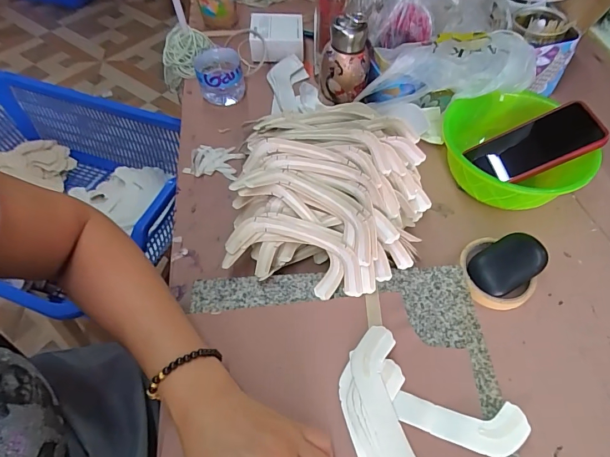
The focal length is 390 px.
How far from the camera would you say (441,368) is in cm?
35.9

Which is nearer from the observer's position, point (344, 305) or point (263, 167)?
point (344, 305)

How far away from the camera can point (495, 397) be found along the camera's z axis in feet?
1.128

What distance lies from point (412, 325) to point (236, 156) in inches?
13.47

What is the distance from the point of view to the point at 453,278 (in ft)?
1.365

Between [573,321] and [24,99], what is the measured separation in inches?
42.49

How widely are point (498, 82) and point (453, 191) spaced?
150 millimetres

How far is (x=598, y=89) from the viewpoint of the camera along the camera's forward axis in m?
0.563

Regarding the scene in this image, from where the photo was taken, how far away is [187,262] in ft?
1.552

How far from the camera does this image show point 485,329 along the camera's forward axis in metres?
0.402

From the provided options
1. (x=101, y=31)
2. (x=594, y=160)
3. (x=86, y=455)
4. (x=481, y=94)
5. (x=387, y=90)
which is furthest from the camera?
(x=101, y=31)

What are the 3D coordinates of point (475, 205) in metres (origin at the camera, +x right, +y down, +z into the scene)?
(0.233, -0.031, 0.506)

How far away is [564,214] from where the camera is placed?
19.37 inches

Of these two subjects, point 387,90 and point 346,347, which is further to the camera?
point 387,90

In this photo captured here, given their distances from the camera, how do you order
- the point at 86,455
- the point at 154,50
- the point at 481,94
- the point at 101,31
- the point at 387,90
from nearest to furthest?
1. the point at 86,455
2. the point at 481,94
3. the point at 387,90
4. the point at 154,50
5. the point at 101,31

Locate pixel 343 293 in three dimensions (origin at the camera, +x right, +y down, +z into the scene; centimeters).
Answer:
(4.3, 7.0, 41.1)

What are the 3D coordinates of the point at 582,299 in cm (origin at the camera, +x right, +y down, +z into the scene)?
(32.6, 8.3, 42.6)

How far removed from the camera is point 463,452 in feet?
1.039

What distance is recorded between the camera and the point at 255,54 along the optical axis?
696 mm

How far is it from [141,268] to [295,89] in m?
0.419

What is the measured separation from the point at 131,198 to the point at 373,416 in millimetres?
640

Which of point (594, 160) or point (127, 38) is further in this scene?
point (127, 38)

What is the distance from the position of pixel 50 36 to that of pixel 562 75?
2431 millimetres
